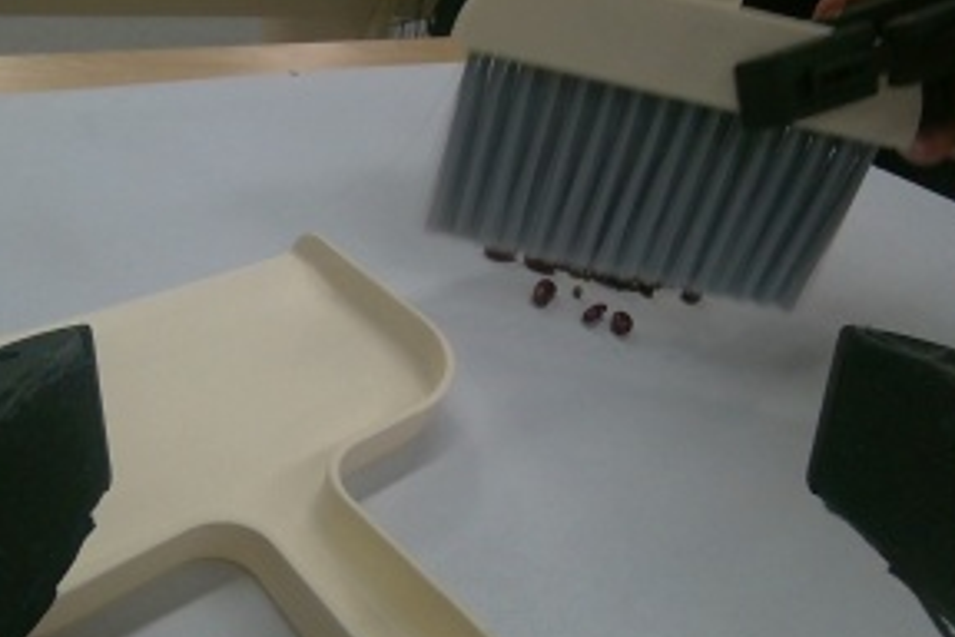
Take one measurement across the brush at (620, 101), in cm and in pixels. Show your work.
Real size: about 15.0 cm
Edges: (464, 76), (893, 145)
Size in pixels = sqrt((893 - 464)^2 + (145 - 76)^2) = 435 px
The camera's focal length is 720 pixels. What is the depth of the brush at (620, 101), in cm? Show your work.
Distance from the camera = focal length * real size / size in pixels = 720 * 15.0 / 435 = 24.8 cm
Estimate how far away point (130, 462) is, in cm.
19.8
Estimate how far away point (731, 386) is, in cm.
29.2
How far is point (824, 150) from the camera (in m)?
0.252
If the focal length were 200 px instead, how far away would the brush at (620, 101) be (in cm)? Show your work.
Distance from the camera = focal length * real size / size in pixels = 200 * 15.0 / 435 = 6.9 cm
